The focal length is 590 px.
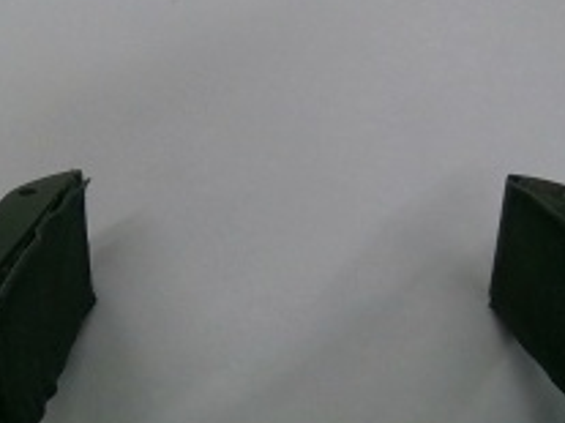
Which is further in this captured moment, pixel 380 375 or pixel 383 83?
pixel 383 83

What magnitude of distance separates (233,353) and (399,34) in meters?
0.080

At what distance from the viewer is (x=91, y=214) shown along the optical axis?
0.111 m

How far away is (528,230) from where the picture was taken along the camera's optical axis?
0.086 metres

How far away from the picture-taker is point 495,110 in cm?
12.7

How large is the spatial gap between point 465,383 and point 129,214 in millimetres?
66

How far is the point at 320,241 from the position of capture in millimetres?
112

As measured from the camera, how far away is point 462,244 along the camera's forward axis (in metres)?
0.114

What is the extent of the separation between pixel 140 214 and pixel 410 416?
0.194 ft

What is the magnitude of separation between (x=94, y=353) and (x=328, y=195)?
5.2 cm

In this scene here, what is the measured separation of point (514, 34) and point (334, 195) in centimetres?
6.0

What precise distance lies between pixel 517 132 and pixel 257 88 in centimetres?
5.5

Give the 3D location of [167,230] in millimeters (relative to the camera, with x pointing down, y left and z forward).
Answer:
(4, 22, 111)

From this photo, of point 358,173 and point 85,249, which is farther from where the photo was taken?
point 358,173

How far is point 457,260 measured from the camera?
0.112 m

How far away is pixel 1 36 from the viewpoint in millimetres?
128

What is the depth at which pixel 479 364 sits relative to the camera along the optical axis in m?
0.104

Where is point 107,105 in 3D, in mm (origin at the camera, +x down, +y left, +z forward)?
(-22, 37, 122)

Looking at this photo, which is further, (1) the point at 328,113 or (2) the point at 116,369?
(1) the point at 328,113

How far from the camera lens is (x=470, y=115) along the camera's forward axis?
12.6 cm

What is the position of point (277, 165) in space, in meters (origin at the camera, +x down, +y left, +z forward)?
(-0.009, 0.001, 0.118)
